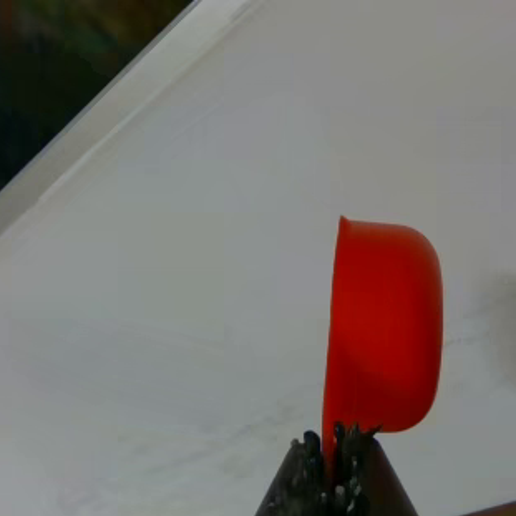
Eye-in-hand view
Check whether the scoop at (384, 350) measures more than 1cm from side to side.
yes
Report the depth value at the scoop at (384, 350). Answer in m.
around 0.105m
